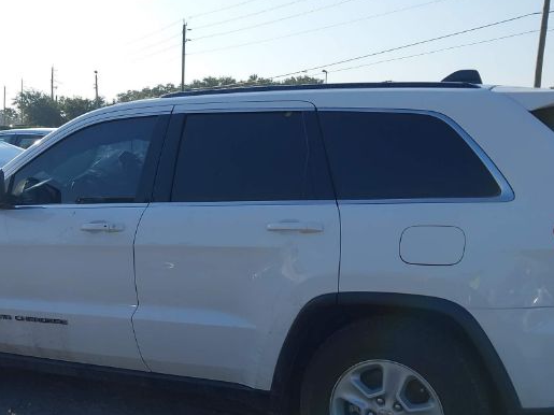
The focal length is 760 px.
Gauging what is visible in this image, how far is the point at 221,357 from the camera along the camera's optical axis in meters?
3.94

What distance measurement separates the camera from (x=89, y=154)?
181 inches

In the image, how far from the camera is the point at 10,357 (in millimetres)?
4784

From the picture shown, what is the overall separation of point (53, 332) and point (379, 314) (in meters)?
2.00

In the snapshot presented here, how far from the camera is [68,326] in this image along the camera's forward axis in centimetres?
438

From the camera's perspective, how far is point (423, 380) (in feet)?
11.5

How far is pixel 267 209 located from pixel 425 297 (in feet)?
2.96

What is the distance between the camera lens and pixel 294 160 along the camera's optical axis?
394cm

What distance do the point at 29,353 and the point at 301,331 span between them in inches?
76.4

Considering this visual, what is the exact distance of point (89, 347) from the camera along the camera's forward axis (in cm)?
436

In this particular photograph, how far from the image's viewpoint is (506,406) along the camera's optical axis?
3.40 m

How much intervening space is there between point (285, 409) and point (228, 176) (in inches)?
49.2

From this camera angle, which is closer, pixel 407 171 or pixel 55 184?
pixel 407 171

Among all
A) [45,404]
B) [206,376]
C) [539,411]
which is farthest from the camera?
[45,404]

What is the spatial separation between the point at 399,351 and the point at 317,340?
476mm

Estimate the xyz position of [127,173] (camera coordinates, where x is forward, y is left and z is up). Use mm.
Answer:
(4381, 859, 194)

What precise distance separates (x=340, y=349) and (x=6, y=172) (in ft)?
7.93

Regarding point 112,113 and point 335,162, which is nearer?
point 335,162

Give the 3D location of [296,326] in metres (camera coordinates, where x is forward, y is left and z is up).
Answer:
(3.70, -0.09, -0.58)

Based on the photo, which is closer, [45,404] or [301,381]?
[301,381]

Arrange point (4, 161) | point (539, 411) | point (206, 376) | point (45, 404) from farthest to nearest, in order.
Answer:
point (4, 161) → point (45, 404) → point (206, 376) → point (539, 411)

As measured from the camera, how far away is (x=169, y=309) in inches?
160

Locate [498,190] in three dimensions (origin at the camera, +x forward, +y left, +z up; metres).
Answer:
(3.47, -0.99, 0.07)
